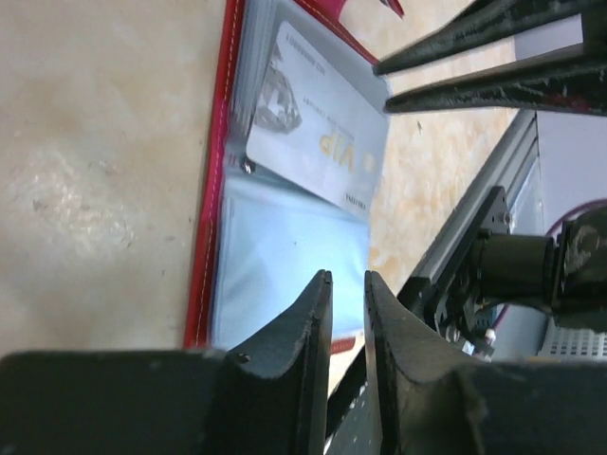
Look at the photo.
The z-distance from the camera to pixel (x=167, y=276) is 0.14 metres.
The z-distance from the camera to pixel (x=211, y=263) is 0.15 metres.
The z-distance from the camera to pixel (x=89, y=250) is 0.12 metres.
